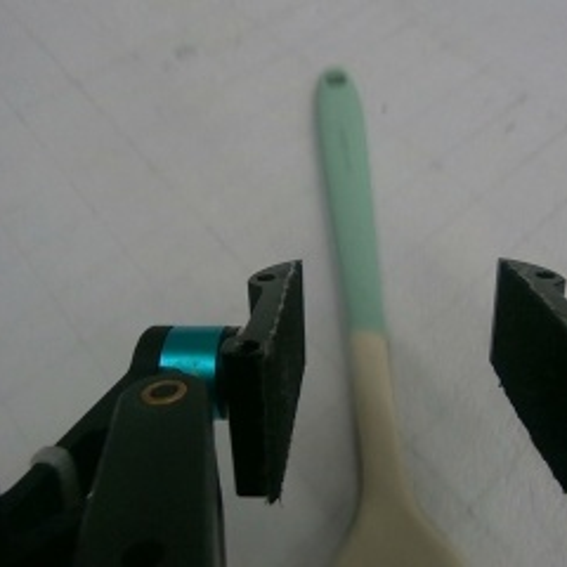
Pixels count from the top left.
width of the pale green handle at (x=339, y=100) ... 1.4 centimetres
